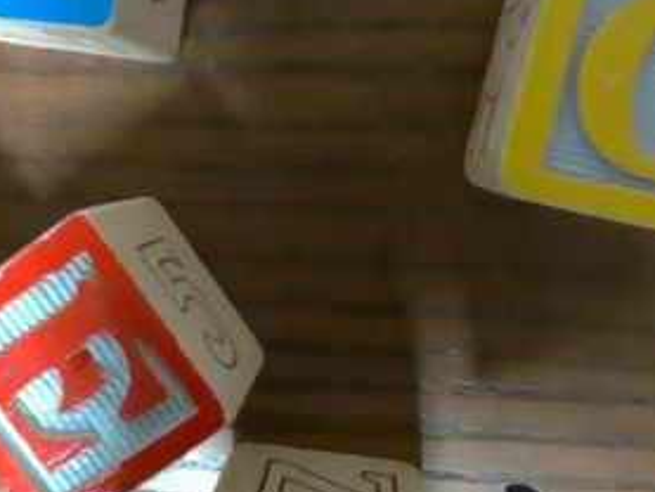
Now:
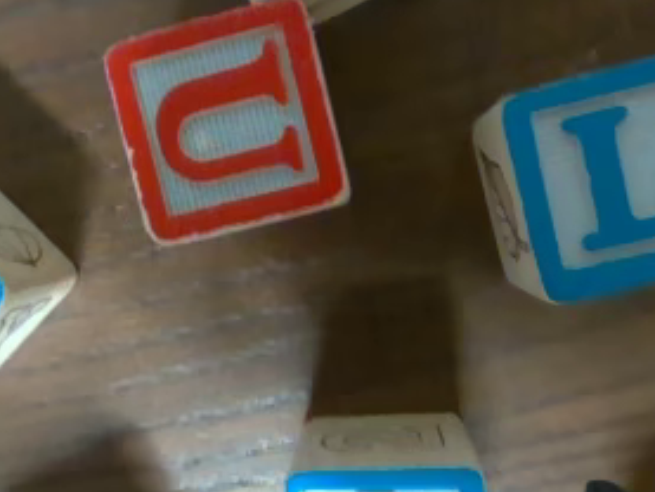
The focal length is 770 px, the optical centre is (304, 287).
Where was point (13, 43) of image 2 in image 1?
out of view
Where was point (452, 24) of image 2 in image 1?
out of view
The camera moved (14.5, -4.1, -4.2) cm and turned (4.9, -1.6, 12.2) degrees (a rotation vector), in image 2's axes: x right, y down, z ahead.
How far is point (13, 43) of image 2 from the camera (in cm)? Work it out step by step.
In image 1: out of view, so can't triangulate
Estimated depth ≈ 14.3 cm
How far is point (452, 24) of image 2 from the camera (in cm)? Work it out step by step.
In image 1: out of view, so can't triangulate
Estimated depth ≈ 13.6 cm
